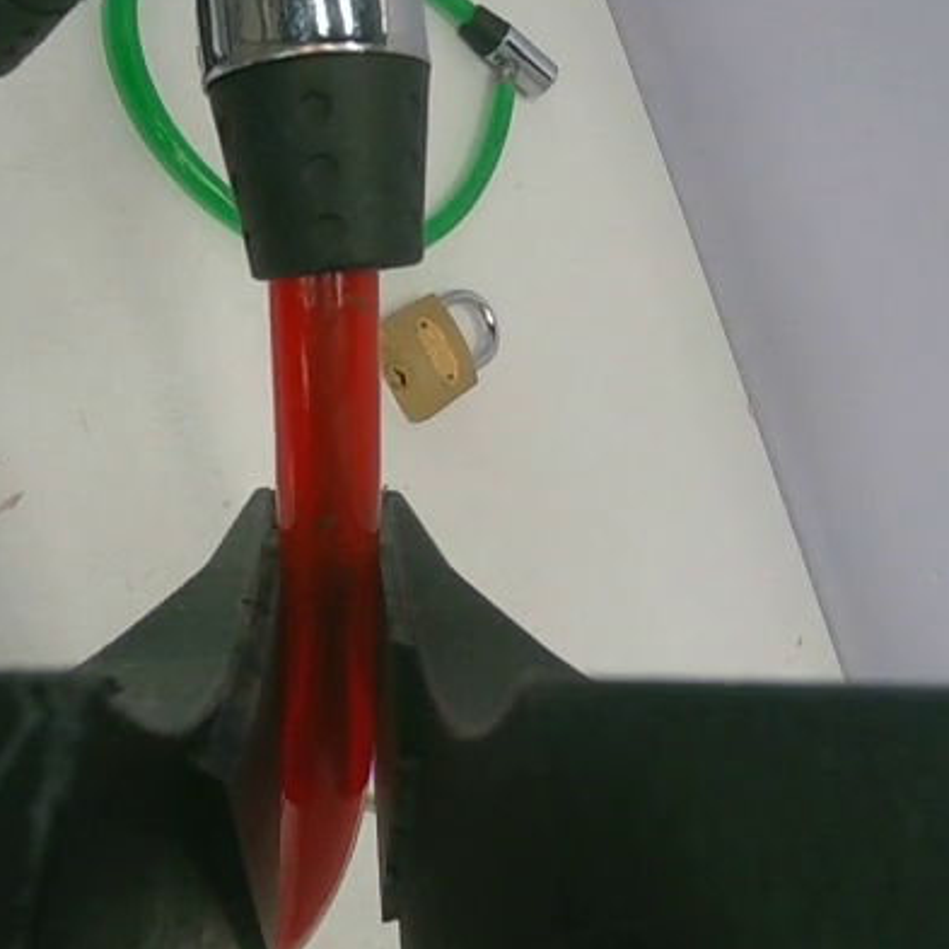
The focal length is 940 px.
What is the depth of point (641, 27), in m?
0.625
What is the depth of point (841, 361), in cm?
58.1
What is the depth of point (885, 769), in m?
0.033
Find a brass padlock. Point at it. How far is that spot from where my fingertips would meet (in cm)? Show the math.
Where the fingertips would meet: at (332, 511), depth: about 14.9 cm
Brass padlock: at (431, 368), depth: about 41.5 cm
Ahead = object depth - fingertip depth = 41.5 - 14.9 = 26.6 cm
Right of the fingertips: about 4.1 cm
Down from the fingertips: about -3.2 cm
Straight-line distance = sqrt(ahead^2 + right^2 + down^2) = sqrt(26.6^2 + 4.1^2 + (-3.2)^2) = 27.1 cm
